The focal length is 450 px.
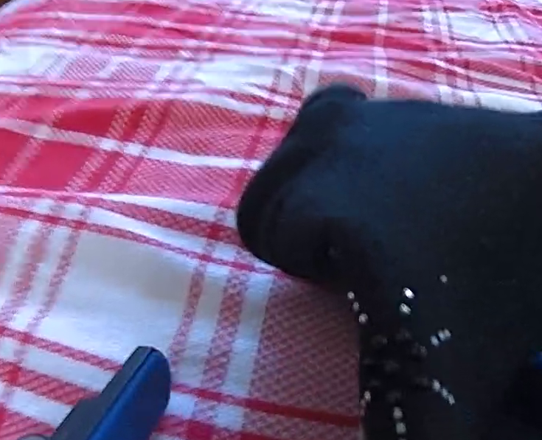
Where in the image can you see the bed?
(63, 162)

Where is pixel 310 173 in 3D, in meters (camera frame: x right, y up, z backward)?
(0.010, 0.011, -0.110)

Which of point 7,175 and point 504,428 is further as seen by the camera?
point 7,175

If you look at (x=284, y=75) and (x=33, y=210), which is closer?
(x=33, y=210)

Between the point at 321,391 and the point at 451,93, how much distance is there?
0.195 metres

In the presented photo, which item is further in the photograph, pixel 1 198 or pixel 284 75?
pixel 284 75

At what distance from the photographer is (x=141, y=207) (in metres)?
0.163

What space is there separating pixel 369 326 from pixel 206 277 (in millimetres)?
73

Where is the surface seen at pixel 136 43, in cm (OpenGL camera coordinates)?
(-9.4, 11.8, -28.1)

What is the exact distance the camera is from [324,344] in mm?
128

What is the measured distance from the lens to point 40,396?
0.368 ft

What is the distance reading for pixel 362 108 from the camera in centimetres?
12.2

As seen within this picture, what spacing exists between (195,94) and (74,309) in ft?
0.437

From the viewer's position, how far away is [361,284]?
0.282 ft

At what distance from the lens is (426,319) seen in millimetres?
79

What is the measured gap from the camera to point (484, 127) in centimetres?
12.2

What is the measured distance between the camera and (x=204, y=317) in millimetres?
134

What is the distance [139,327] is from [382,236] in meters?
0.080
